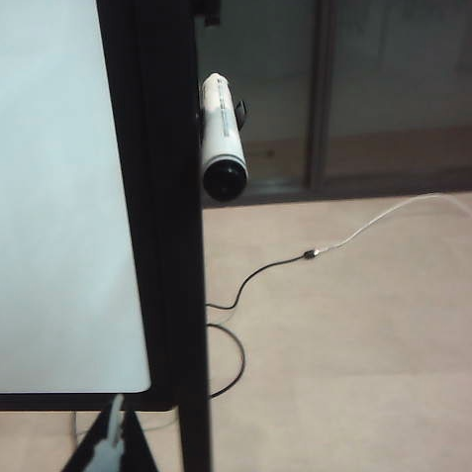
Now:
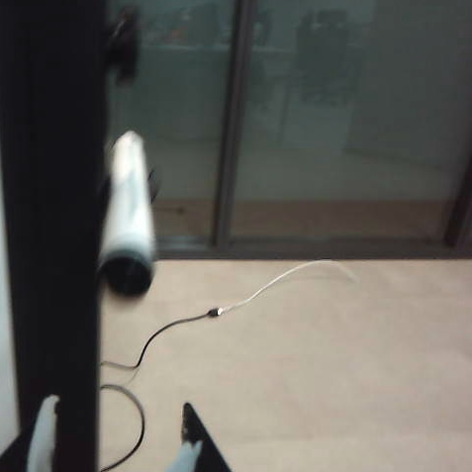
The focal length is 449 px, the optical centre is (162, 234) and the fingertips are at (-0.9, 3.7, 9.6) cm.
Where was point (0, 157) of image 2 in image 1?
[113, 102]
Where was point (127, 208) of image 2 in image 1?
[220, 129]
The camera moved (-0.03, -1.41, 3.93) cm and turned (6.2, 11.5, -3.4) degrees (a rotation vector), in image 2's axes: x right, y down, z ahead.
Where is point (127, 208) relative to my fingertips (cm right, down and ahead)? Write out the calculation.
In image 1: (220, 129)
Lens distortion: small
Corrected for the turn = (220, 129) rotated by (-6.2, -11.5, 3.4) degrees = (134, 181)
Parallax in y = 181 - 208 = -27 px
Pixels from centre = 181 - 234 = -53 px
Depth = (focal length * move down - pixels from centre * move ahead) / parallax = (449 * (-1.41) - (-53) * 3.93) / (-27) = (-633.09 - (-208.29)) / (-27) = -424.8 / (-27) = 15.7 cm
Right of the camera = (x - centre x) * depth / focal length = (127 - 162) * 15.7 / 449 = -1.2 cm
Down from the camera = (y - centre y) * depth / focal length = (208 - 234) * 15.7 / 449 = -0.9 cm
Offset = (right, down, depth) - fingertips = (-1.2, -0.9, 15.7) - (-0.9, 3.7, 9.6) = (-0.3, -4.6, 6.1) cm
Would the fingertips close on that exact spot? no
